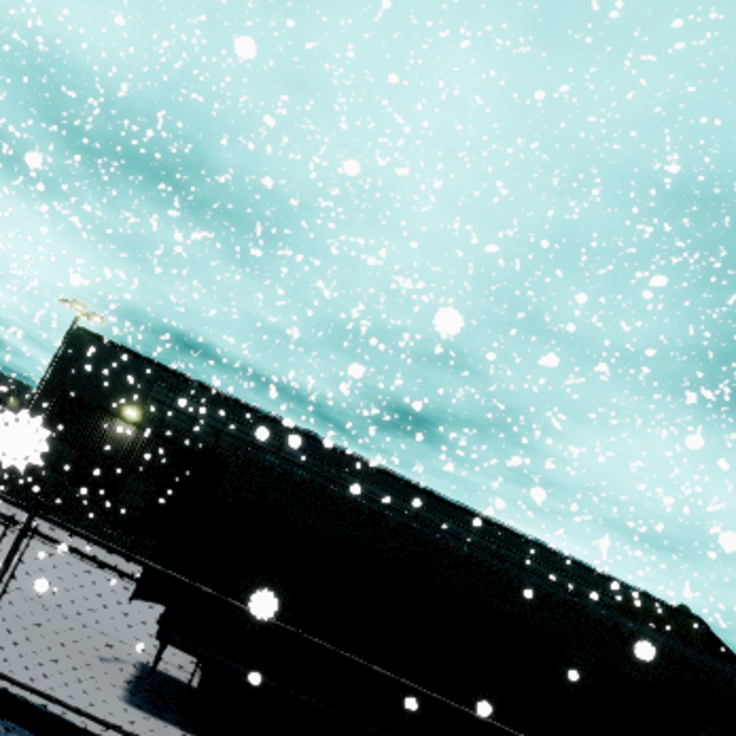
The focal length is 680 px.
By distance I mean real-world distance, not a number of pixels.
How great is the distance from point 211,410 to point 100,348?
545 cm

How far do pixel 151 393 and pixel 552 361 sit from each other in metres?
23.4

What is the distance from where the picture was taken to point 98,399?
89.3ft

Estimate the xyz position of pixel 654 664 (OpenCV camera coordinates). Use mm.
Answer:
(3739, 4051, 9898)

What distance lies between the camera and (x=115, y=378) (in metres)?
27.6

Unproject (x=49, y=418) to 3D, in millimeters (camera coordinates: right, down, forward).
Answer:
(-13397, 2184, 26490)

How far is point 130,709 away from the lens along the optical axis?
7913mm

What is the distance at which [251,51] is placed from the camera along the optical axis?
3980mm

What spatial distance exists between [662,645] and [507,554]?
21.5 metres

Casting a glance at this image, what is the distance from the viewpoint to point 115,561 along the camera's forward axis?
23742 millimetres

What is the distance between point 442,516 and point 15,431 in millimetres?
29641

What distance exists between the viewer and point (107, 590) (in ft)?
58.6

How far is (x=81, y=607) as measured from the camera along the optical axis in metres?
13.9

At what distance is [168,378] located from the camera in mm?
28261

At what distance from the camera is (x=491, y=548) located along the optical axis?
30.8m

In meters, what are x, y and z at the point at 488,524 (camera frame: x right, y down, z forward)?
(4.95, 6.96, 30.87)
